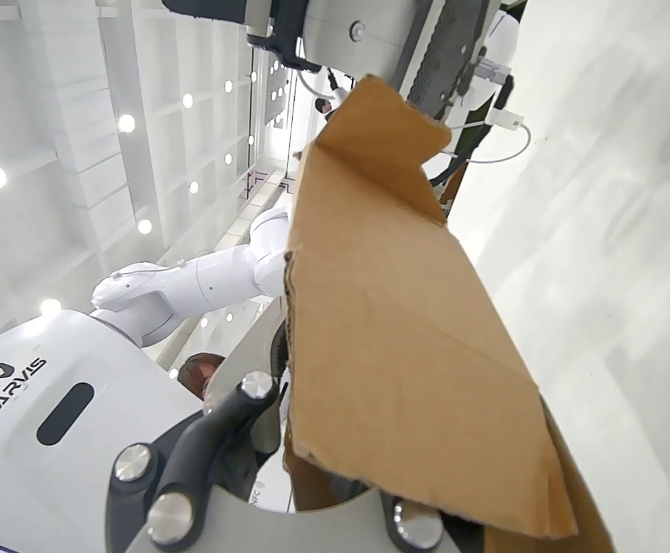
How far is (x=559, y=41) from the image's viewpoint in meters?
0.35

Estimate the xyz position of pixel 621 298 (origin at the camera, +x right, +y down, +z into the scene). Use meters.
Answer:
(0.197, 0.015, 0.226)

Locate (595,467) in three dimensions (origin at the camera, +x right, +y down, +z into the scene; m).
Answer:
(0.177, 0.129, 0.213)

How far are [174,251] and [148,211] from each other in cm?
82.3

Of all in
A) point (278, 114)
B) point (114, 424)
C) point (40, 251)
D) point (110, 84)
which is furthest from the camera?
point (278, 114)

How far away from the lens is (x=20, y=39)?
302.9cm

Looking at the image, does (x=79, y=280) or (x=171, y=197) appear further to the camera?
(x=171, y=197)

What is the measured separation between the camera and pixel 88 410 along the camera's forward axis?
317 mm

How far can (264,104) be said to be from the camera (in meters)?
6.30

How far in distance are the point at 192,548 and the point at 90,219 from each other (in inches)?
194.23

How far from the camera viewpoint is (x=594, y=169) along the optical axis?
0.905 feet

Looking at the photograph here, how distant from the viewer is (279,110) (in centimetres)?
631.3

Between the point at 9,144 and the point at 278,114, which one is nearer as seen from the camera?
the point at 9,144

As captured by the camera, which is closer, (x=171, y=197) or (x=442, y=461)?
(x=442, y=461)

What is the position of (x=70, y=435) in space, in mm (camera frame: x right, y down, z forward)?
(-265, 159, 294)

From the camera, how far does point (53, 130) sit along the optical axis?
3.47 m

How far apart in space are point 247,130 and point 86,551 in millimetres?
7126

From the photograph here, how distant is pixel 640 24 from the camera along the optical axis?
0.791ft

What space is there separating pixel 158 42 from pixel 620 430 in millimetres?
5676

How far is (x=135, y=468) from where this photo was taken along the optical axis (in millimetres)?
63

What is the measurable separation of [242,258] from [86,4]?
5.01 m

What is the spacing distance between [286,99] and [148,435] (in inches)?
272.43

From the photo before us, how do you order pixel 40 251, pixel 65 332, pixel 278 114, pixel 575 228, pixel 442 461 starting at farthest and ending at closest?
1. pixel 278 114
2. pixel 40 251
3. pixel 65 332
4. pixel 575 228
5. pixel 442 461
